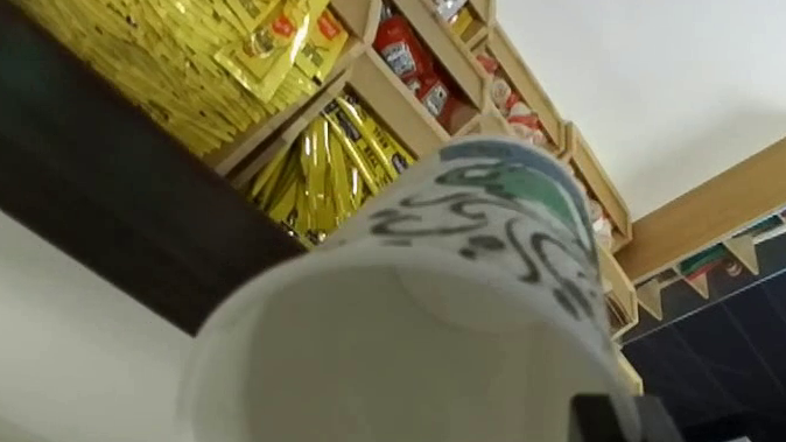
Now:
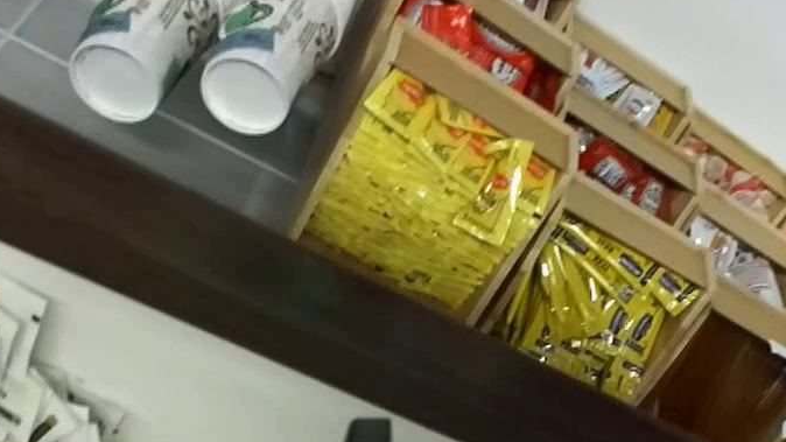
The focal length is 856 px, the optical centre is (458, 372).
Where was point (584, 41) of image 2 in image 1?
out of view
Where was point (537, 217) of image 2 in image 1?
[315, 82]
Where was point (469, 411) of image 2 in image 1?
[211, 298]
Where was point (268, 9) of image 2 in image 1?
out of view
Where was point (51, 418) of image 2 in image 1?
out of view
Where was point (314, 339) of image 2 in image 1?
out of view
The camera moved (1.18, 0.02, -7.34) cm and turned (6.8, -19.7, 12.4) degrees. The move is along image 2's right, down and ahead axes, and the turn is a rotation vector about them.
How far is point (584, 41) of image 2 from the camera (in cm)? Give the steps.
Match in image 1: out of view, so can't triangulate
Depth by eye ≈ 82.9 cm
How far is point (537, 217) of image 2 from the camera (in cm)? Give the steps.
Match in image 1: (315, 82)
Lens distortion: small
Without the rotation = (315, 82) rotated by (-6.8, 19.7, -12.4) degrees = (564, 198)
Parallax in x = 564 - 537 = 27 px
Pixels from centre = 564 - 458 = 106 px
Depth = (focal length * move right - pixels from centre * move ahead) / parallax = (856 * 1.18 - 106 * (-7.34)) / 27 = (1010.08 - (-778.04)) / 27 = 1788.12 / 27 = 66.2 cm
